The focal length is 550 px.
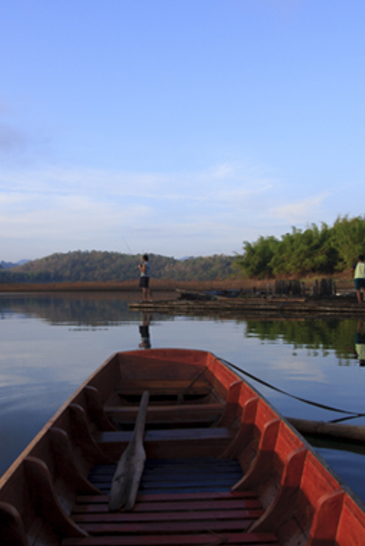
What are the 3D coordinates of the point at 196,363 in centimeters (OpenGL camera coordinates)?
(21, -138, -827)

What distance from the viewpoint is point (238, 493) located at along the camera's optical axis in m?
4.12

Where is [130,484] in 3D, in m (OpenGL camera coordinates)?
(-0.39, -1.59, -4.06)

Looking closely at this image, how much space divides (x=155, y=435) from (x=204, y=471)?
0.79 m

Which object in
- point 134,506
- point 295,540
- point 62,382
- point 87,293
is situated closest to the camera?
point 295,540

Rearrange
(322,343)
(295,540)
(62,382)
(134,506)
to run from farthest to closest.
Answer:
(322,343), (62,382), (134,506), (295,540)

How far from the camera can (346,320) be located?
25044mm

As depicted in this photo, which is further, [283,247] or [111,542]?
[283,247]

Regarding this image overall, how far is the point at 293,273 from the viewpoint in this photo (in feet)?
181

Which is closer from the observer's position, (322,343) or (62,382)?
(62,382)

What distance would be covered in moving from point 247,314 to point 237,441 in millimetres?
22647

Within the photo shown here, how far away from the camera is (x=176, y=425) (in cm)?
635

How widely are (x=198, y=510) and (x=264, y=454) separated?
2.07 ft

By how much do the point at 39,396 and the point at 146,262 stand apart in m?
15.7

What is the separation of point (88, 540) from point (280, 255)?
182 feet

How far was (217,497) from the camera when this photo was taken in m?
4.09

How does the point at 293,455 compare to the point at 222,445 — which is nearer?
the point at 293,455

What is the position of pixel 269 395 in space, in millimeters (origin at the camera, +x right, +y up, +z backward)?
(1387, -1997, -8946)

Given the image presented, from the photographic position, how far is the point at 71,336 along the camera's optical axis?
18.2m

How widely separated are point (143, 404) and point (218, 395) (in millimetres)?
1256

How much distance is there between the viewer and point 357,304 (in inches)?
967

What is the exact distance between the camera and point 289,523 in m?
3.32

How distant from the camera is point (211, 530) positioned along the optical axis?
3.48m
